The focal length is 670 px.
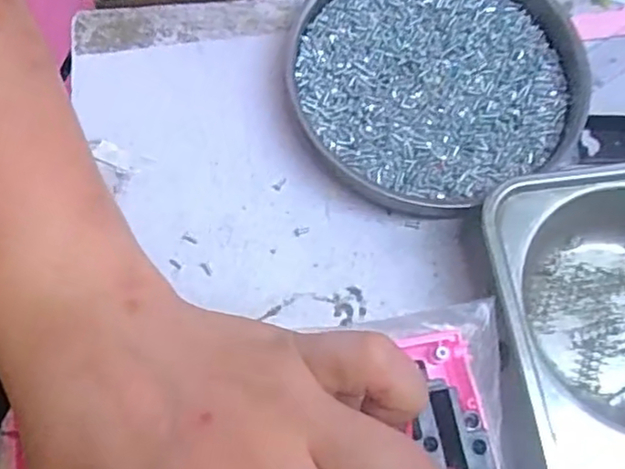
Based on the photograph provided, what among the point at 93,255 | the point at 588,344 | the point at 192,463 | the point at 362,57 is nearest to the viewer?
the point at 192,463

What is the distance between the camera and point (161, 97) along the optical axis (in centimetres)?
32.5

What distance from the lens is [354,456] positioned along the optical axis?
0.181 metres

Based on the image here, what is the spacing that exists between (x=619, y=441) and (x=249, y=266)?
0.528ft

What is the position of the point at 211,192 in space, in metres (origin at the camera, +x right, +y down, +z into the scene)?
(-0.047, -0.019, 0.310)

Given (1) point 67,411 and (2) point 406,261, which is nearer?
(1) point 67,411

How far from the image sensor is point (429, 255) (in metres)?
0.307

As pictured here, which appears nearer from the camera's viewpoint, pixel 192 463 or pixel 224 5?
pixel 192 463

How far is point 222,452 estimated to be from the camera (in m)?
0.176

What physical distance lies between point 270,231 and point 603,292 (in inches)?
5.86

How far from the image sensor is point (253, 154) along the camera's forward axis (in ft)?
1.042

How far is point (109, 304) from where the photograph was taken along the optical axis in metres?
0.203

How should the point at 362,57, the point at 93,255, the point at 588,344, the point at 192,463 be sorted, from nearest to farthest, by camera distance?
the point at 192,463 → the point at 93,255 → the point at 588,344 → the point at 362,57

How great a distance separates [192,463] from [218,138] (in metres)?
0.180

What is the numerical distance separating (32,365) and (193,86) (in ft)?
0.578

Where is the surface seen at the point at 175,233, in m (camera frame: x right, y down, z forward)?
(-0.062, -0.001, 0.302)

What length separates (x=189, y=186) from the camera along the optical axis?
31.0 cm

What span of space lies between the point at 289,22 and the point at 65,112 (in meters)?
0.146

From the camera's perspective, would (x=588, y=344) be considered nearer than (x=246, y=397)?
No

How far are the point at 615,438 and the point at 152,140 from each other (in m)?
0.232

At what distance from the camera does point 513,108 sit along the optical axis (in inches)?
12.77

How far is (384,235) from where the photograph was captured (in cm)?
30.9

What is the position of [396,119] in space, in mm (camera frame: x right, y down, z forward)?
(40, -55, 320)
